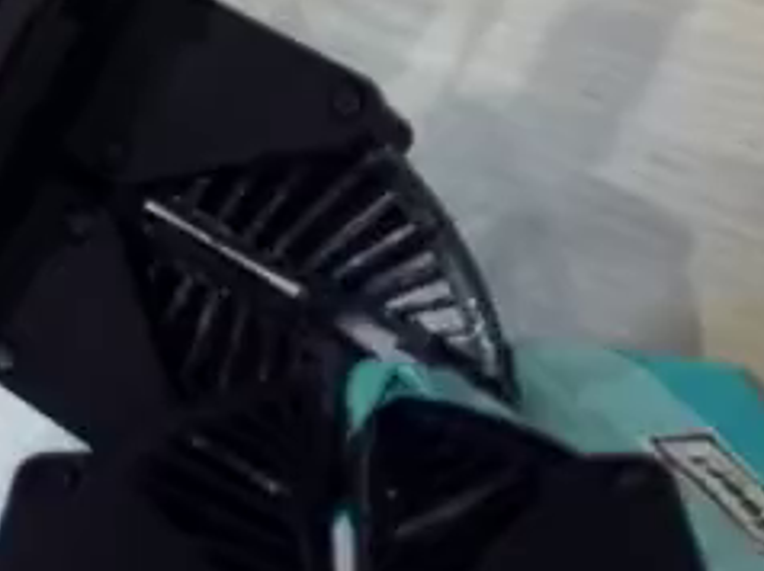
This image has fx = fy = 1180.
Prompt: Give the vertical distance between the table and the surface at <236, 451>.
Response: ~17.1cm

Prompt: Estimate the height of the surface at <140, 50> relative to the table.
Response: ~13.4cm

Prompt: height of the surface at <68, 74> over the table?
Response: ~14.4cm

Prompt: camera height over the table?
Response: ~26.2cm

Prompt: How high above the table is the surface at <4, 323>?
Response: ~13.5cm

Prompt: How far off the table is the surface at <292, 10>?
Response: ~0.0cm

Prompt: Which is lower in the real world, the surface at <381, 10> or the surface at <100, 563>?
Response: the surface at <381, 10>

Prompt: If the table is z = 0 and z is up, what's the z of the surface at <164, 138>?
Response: ~12.9cm

